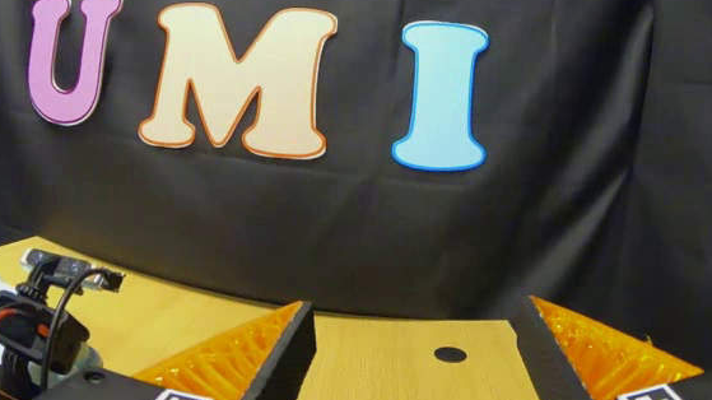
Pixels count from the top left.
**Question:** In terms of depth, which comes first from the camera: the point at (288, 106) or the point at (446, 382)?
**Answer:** the point at (446, 382)

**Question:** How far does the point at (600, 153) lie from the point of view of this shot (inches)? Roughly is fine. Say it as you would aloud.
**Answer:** thirty inches

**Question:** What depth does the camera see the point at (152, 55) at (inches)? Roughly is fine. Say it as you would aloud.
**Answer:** twenty-seven inches

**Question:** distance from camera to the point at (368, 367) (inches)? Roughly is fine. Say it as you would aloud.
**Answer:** twenty-four inches

